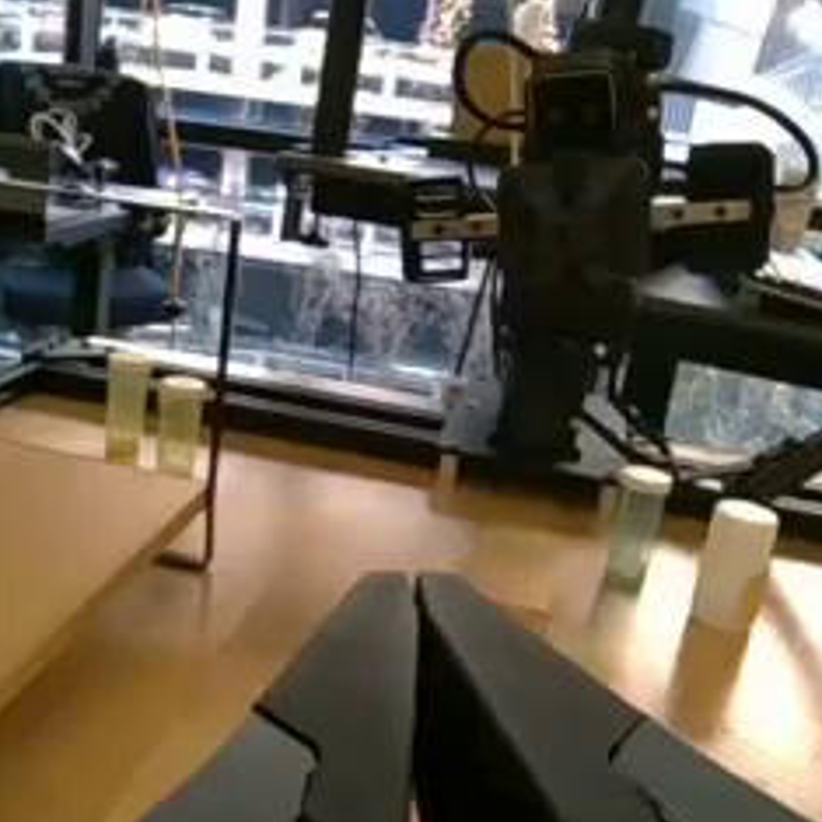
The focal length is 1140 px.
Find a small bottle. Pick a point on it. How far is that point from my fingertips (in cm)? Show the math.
Where the fingertips would meet: pixel (416, 631), depth ≈ 11.0 cm
Small bottle: pixel (645, 480), depth ≈ 65.4 cm
Ahead = object depth - fingertip depth = 65.4 - 11.0 = 54.4 cm
Right of the fingertips ≈ 18.3 cm
Down from the fingertips ≈ 0.8 cm
Distance = √(ahead² + right² + down²) = √(54.4² + 18.3² + 0.8²) = 57.4 cm
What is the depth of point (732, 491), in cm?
79.1
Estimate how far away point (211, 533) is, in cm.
60.6
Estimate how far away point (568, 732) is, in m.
0.071
